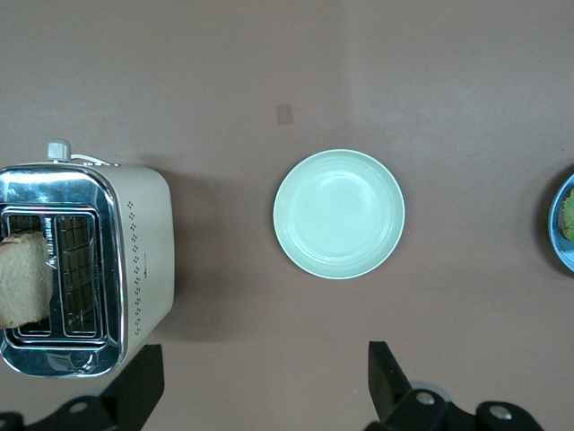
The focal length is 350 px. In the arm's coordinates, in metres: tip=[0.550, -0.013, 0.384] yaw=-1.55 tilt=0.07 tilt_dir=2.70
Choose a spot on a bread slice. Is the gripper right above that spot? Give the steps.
Bread slice: pixel (24, 271)
Spot straight below the gripper: (291, 221)
Gap right in the picture: about -0.285 m
Gap up in the picture: about -0.022 m
Picture right, in the arm's axes = (cos(yaw), sin(yaw)) = (cos(-1.55), sin(-1.55)) = (0.021, -1.000)
Picture up, in the arm's axes = (-sin(yaw), cos(yaw)) = (1.000, 0.021)
Move = gap right * picture right + gap up * picture up = -0.285 * (0.021, -1.000) + (-0.022) * (1.000, 0.021) = (-0.028, 0.285) m
Target = tip + move = (0.550, -0.013) + (-0.028, 0.285) = (0.522, 0.272) m
Length of the move = sqrt((-0.028)^2 + 0.285^2) = 0.286 m
Lined up (within 0.02 m)? 0.286 >= 0.02, so no
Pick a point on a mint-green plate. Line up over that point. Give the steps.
Mint-green plate: pixel (339, 204)
Spot straight below the gripper: (291, 221)
Gap right in the picture: about 0.076 m
Gap up in the picture: about 0.024 m
Picture right, in the arm's axes = (cos(yaw), sin(yaw)) = (cos(-1.55), sin(-1.55)) = (0.021, -1.000)
Picture up, in the arm's axes = (-sin(yaw), cos(yaw)) = (1.000, 0.021)
Move = gap right * picture right + gap up * picture up = 0.076 * (0.021, -1.000) + 0.024 * (1.000, 0.021) = (0.026, -0.075) m
Target = tip + move = (0.550, -0.013) + (0.026, -0.075) = (0.576, -0.088) m
Length of the move = sqrt(0.026^2 + (-0.075)^2) = 0.079 m
Lined up before moving (within 0.02 m)? 0.079 >= 0.02, so no
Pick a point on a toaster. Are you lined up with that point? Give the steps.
Toaster: pixel (102, 215)
Spot straight below the gripper: (291, 221)
Gap right in the picture: about -0.198 m
Gap up in the picture: about 0.036 m
Picture right, in the arm's axes = (cos(yaw), sin(yaw)) = (cos(-1.55), sin(-1.55)) = (0.021, -1.000)
Picture up, in the arm's axes = (-sin(yaw), cos(yaw)) = (1.000, 0.021)
Move = gap right * picture right + gap up * picture up = -0.198 * (0.021, -1.000) + 0.036 * (1.000, 0.021) = (0.032, 0.199) m
Target = tip + move = (0.550, -0.013) + (0.032, 0.199) = (0.582, 0.186) m
Length of the move = sqrt(0.032^2 + 0.199^2) = 0.202 m
Lined up (within 0.02 m)? 0.202 >= 0.02, so no
